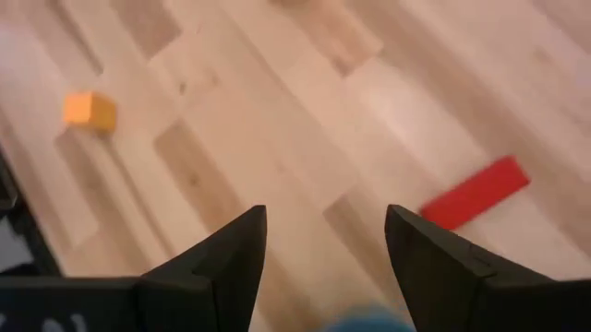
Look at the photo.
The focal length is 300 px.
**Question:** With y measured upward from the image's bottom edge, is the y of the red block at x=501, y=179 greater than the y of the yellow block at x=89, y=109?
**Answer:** no

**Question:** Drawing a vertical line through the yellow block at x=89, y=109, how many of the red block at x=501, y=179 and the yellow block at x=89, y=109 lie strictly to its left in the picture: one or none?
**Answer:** none

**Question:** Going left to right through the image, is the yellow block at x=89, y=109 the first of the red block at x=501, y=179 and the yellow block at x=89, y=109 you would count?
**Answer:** yes

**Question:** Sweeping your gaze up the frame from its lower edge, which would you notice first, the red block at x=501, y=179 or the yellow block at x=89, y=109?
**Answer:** the red block

